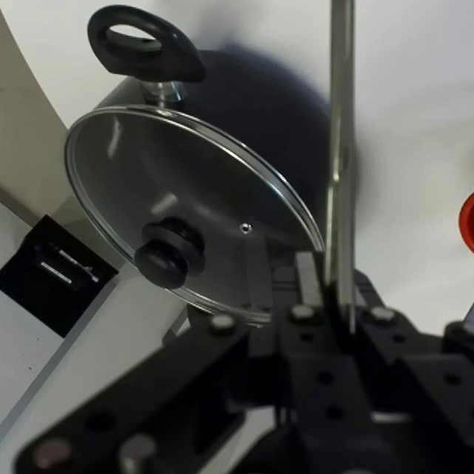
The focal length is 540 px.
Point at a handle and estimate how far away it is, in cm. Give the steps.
Location: (162, 59)
Opposite edges: (88, 30), (203, 62)
Size in pixels = sqrt((203 - 88)^2 + (62 - 30)^2) = 119 px
True size ≈ 7.6 cm
Depth = focal length * true size / size in pixels = 540 * 7.6 / 119 = 34.5 cm
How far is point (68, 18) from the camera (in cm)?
49.5
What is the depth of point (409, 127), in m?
0.404
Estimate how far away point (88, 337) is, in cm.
123.6
